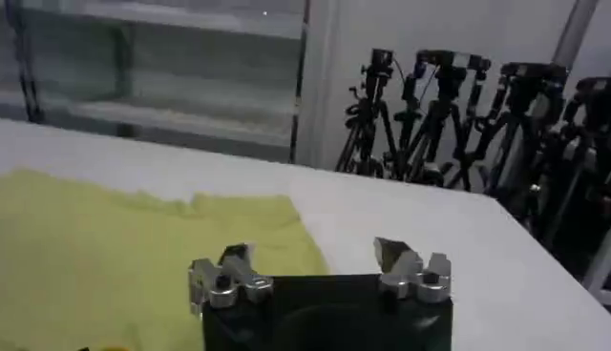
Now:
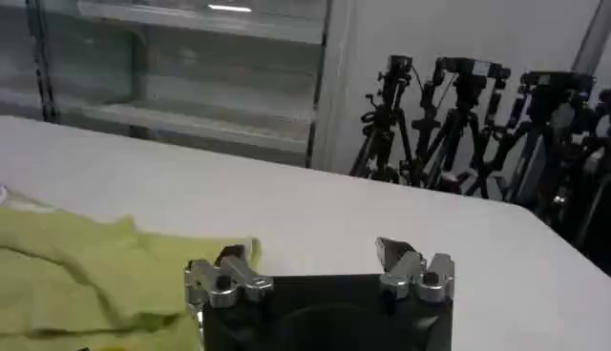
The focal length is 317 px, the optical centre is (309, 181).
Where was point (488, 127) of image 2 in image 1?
[470, 118]
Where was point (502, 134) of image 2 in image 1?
[484, 124]
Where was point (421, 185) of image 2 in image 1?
[404, 176]
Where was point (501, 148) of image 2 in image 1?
[483, 138]
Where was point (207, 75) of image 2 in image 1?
[193, 71]
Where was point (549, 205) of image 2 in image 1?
[528, 193]
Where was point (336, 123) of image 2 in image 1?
[322, 117]
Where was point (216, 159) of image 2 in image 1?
[196, 155]
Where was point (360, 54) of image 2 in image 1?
[345, 48]
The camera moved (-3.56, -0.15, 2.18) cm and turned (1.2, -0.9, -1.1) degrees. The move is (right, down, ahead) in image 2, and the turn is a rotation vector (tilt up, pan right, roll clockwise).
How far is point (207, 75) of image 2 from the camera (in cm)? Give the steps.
Match in image 1: (193, 71)
Lens distortion: small
Without the rotation = (193, 71) rotated by (-1.2, 0.9, 1.1) degrees = (201, 77)
Disparity in x = 201 − 207 = -6 px, too small to triangulate
Depth ≈ 146.8 cm
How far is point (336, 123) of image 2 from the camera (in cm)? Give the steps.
Match in image 1: (322, 117)
Lens distortion: small
Without the rotation = (322, 117) rotated by (-1.2, 0.9, 1.1) degrees = (328, 124)
Disparity in x = 328 − 336 = -8 px, too small to triangulate
Depth ≈ 157.8 cm
